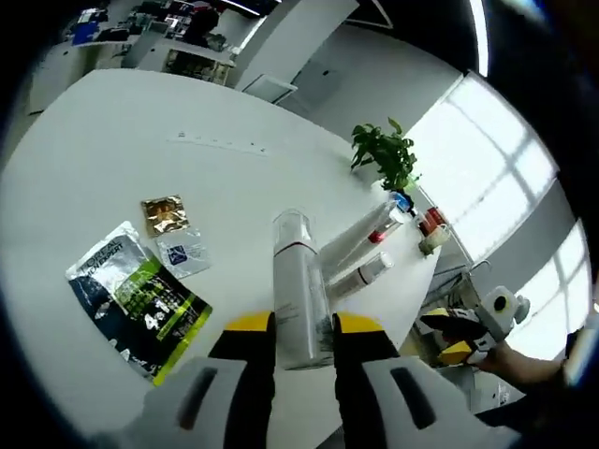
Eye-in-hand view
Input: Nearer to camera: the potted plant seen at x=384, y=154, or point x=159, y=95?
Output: point x=159, y=95
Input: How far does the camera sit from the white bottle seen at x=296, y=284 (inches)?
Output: 4.6 in
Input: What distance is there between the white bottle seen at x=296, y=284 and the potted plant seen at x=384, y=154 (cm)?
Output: 85.1 cm
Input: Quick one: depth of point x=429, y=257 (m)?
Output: 0.927 m
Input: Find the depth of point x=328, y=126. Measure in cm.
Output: 278.8 cm
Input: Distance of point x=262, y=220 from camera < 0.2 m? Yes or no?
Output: no
